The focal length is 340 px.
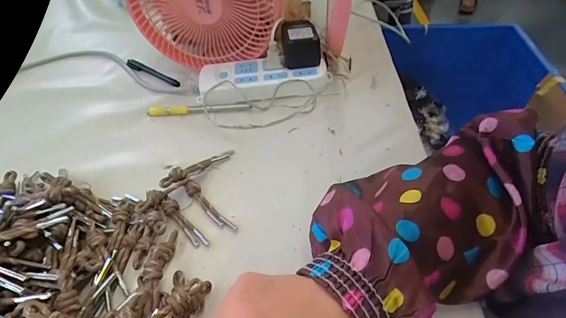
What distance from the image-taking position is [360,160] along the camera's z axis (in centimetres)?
40.3

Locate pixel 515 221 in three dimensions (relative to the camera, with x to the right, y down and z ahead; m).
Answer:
(0.178, 0.048, 0.263)

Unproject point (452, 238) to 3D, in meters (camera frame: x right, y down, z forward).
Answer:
(0.126, 0.059, 0.254)

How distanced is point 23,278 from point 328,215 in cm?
24.9

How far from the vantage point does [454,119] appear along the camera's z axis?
1.261 m

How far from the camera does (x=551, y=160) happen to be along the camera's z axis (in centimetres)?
26.2

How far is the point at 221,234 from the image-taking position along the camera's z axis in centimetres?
34.5

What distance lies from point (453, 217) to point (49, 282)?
12.86 inches

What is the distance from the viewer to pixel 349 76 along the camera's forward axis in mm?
523

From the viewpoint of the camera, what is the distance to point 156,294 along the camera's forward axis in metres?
0.287

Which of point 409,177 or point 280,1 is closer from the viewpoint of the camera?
point 409,177

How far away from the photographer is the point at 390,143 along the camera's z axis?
0.413 m

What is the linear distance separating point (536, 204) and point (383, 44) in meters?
0.536

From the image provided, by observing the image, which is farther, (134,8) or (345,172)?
(134,8)

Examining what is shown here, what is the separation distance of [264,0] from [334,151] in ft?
1.010

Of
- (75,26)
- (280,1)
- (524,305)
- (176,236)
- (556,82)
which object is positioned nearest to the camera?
(524,305)

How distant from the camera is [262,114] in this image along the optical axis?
0.477 metres

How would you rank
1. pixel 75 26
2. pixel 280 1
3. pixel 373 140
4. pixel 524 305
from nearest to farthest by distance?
pixel 524 305 < pixel 373 140 < pixel 280 1 < pixel 75 26

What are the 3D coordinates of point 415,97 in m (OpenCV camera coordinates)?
(0.462, -0.214, 1.203)

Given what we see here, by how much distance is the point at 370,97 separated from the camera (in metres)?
0.495

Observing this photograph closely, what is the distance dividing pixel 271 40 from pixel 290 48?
0.030 m

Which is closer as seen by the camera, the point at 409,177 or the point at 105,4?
the point at 409,177

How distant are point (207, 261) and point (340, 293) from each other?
162 mm
